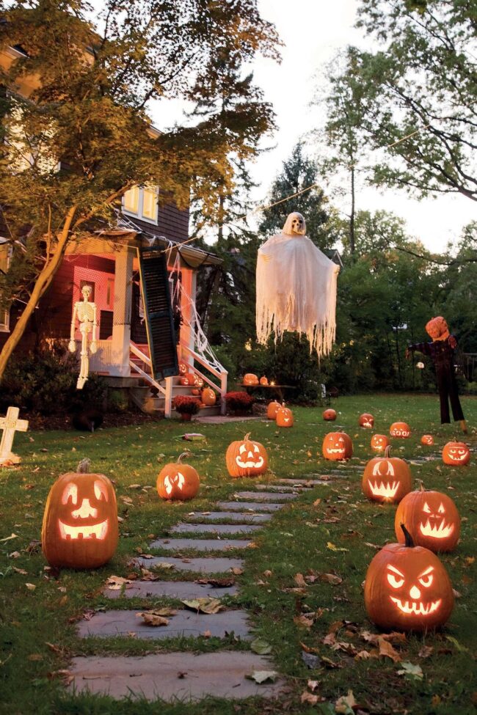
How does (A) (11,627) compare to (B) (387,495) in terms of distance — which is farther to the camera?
(B) (387,495)

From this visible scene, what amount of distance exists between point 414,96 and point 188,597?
59.0ft

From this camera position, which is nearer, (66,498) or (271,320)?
(66,498)

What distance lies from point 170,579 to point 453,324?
3195cm

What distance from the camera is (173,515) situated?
17.5 feet

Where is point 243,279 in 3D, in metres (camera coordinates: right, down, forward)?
(0.18, -2.87, 23.48)

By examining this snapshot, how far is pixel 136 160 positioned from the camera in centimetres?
911

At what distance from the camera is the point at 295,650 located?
2.78 meters

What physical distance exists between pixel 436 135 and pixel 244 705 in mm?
18920

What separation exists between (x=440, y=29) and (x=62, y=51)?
40.3 ft

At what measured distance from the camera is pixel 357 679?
2557 millimetres

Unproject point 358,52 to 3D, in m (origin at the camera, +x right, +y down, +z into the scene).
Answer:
(3.51, -8.93, 18.64)

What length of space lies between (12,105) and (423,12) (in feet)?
19.5

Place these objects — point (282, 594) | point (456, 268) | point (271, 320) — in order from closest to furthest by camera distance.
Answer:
1. point (282, 594)
2. point (271, 320)
3. point (456, 268)

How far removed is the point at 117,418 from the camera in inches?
537

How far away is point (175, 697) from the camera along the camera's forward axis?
7.69ft

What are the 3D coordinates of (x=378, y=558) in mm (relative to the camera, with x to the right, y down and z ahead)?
(722, 1038, 3291)

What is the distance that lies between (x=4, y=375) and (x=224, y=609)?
1023 centimetres

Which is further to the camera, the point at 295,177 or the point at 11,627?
the point at 295,177

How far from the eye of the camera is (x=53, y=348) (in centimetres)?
1412

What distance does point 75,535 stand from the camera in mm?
3883

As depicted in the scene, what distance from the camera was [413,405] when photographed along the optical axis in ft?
72.8

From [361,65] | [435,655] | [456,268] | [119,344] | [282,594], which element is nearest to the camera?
[435,655]
